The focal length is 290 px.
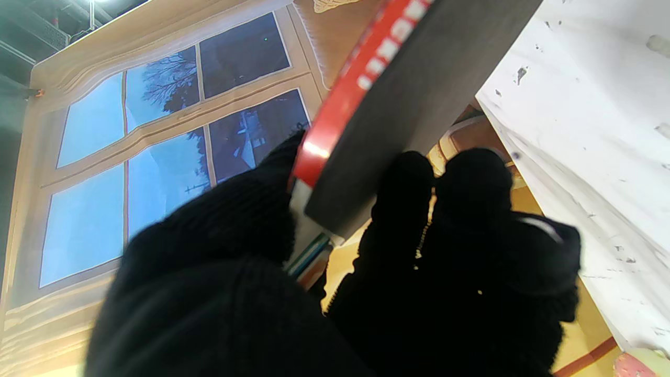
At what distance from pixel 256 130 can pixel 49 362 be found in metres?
0.553

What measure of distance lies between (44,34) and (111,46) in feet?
8.260

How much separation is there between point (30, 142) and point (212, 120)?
22.92 inches

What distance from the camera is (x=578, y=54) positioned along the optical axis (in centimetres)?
22.5

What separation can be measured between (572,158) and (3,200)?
2976mm

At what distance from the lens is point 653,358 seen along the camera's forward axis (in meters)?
0.257

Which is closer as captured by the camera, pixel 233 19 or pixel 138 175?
pixel 138 175

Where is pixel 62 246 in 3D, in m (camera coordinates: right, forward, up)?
(-0.570, 0.592, -0.116)

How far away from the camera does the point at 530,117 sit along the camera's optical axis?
0.312 metres

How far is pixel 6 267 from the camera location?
60.4 cm

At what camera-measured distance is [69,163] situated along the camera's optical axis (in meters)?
0.693

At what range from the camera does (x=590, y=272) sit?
0.315 metres

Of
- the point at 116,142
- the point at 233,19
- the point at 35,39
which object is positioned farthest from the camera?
the point at 35,39

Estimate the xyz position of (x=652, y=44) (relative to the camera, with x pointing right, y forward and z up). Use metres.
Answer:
(0.197, 0.171, 0.090)

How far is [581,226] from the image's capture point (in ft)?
0.982

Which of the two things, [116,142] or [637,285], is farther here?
[116,142]

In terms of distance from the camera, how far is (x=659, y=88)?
6.96 inches

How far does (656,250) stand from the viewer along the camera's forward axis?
0.223 meters

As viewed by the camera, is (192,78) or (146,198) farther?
(192,78)

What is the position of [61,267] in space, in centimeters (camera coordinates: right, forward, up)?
(-55.0, 57.0, -15.4)

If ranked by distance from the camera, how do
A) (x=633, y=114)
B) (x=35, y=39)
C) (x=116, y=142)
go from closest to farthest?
(x=633, y=114), (x=116, y=142), (x=35, y=39)

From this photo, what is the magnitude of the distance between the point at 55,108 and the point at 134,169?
17.16 inches

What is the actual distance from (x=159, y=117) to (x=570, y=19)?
74.6cm
